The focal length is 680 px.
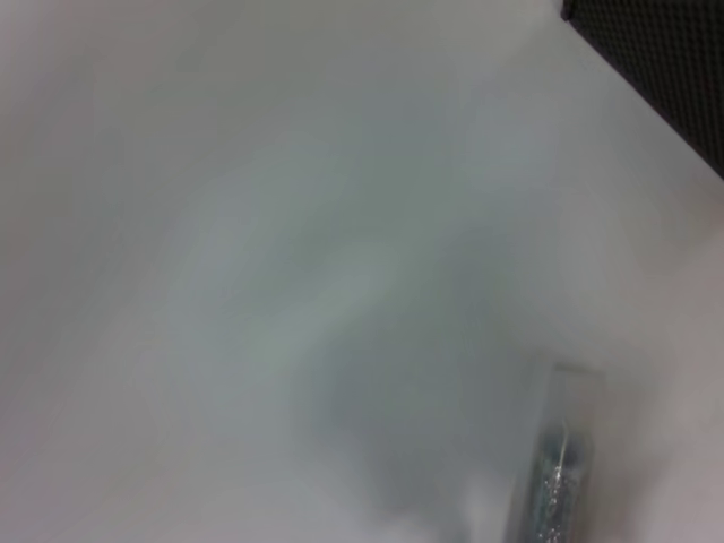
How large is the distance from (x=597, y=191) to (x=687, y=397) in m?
0.061

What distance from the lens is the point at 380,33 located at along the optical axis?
19.8 centimetres

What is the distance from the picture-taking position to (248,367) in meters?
0.206

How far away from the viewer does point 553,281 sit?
19.2 cm

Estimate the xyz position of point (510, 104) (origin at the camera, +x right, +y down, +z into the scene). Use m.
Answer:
(0.040, -0.047, 0.193)

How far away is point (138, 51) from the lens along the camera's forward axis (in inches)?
8.25

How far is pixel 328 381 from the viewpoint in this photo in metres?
0.202

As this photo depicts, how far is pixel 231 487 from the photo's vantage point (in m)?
0.208

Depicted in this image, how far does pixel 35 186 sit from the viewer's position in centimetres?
21.6

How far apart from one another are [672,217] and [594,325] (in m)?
0.036

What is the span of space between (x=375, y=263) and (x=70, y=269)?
0.096 metres

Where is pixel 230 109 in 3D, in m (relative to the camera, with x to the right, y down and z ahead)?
(-0.042, -0.049, 0.206)

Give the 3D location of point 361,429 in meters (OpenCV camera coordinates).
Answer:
(-0.002, 0.046, 0.201)

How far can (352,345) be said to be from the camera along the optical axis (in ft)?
0.660

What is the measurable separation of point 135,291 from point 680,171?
161 mm

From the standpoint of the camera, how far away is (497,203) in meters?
0.194

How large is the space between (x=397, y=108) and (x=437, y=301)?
57mm

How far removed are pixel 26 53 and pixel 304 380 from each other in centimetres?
13.4
